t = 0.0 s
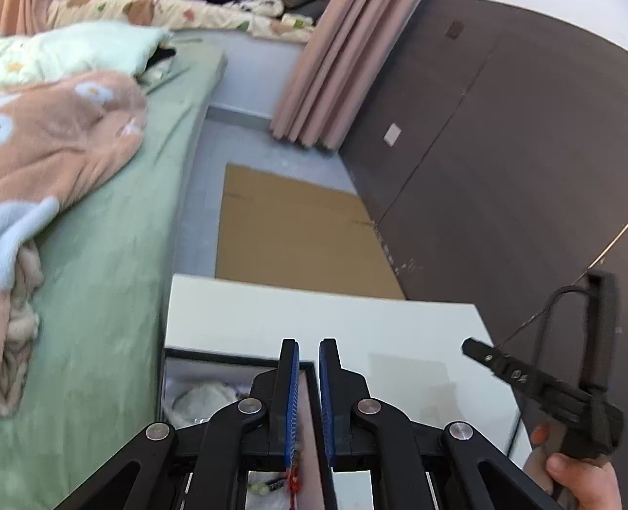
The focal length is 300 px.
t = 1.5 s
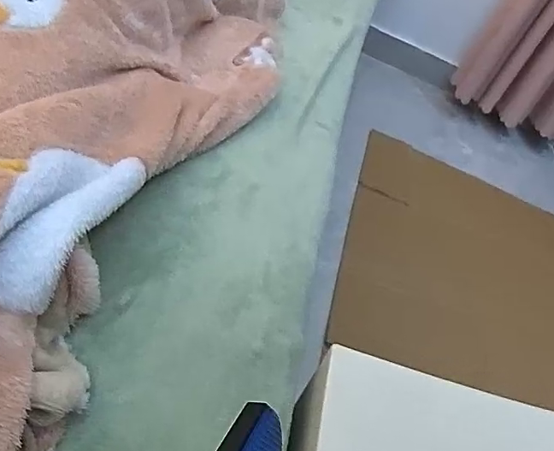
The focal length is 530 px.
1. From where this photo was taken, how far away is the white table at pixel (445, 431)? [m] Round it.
About 0.3 m
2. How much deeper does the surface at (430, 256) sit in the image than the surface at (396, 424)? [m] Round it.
About 0.8 m
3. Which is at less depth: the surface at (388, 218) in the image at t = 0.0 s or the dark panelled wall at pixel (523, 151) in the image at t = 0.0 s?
The dark panelled wall at pixel (523, 151) in the image at t = 0.0 s
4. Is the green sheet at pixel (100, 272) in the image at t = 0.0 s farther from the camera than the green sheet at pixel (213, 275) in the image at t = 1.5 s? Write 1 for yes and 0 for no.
0
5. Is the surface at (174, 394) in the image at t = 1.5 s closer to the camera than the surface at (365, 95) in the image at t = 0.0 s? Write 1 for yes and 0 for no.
1
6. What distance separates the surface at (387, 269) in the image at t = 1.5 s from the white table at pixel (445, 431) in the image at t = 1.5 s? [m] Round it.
About 0.7 m
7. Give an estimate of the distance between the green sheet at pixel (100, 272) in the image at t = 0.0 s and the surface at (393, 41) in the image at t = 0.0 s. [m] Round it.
About 1.6 m
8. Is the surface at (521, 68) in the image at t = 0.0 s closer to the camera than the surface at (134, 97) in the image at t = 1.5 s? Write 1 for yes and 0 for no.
0
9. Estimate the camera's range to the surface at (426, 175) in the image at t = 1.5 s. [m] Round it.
About 1.3 m
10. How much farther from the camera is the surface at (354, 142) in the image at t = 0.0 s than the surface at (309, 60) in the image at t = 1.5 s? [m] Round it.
1.1 m
